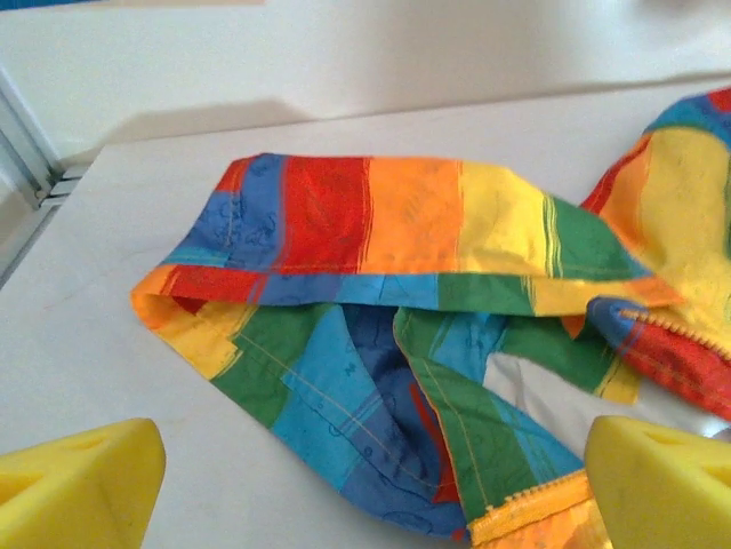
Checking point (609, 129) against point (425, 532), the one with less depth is point (425, 532).
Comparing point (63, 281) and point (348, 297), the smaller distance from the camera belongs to point (348, 297).
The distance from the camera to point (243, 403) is 9.3 inches.
